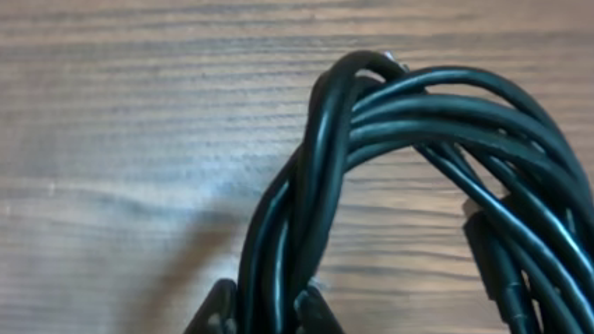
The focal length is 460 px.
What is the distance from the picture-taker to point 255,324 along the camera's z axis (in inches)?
3.53

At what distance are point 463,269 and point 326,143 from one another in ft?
0.60

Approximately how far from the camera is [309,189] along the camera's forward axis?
8.8 cm

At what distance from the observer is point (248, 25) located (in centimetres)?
24.5

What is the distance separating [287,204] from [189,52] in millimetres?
163

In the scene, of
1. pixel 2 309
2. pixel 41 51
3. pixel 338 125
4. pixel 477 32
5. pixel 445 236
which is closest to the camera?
pixel 338 125

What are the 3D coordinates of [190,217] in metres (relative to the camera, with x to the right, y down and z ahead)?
(-0.050, 0.023, 0.210)

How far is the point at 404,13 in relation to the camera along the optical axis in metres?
0.28

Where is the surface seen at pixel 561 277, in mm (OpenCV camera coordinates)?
(59, 24, 104)

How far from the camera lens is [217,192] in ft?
0.71

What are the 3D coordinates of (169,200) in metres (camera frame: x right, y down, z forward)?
(-0.059, 0.015, 0.209)

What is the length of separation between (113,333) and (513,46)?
0.28m

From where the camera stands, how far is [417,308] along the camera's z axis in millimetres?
231

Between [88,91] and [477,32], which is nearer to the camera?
[88,91]

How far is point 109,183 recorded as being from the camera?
0.667ft

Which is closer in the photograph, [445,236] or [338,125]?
[338,125]

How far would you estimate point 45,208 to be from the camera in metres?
0.19

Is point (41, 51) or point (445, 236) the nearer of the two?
point (41, 51)

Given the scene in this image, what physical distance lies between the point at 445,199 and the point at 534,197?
147 millimetres

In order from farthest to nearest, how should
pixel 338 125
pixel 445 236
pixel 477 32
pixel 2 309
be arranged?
pixel 477 32
pixel 445 236
pixel 2 309
pixel 338 125

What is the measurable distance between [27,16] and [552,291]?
0.787 feet

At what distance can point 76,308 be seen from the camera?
0.614ft

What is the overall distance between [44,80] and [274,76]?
11.3cm
